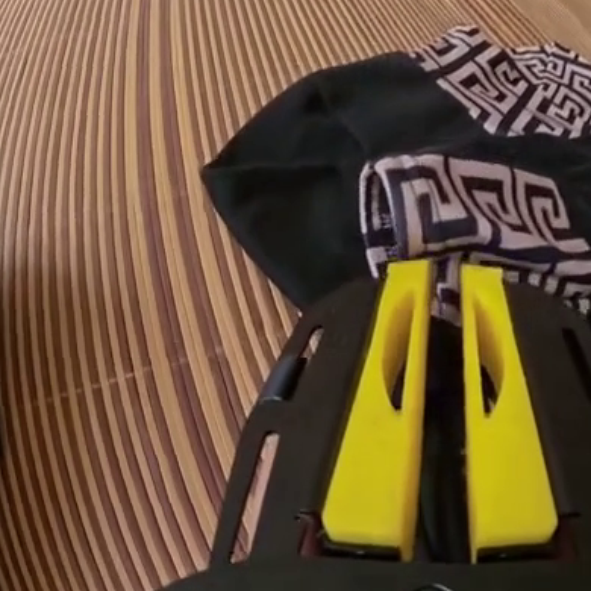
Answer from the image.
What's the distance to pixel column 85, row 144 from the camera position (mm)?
Roughly 250 millimetres.
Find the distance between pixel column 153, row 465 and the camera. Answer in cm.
Roughly 17.7 centimetres.
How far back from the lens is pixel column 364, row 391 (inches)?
Roughly 3.3 inches.
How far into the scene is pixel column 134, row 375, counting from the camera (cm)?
Roughly 19.4 centimetres.
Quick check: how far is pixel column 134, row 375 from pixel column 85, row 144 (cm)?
Roughly 14.7 centimetres.
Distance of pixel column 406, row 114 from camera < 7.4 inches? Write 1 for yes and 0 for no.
0
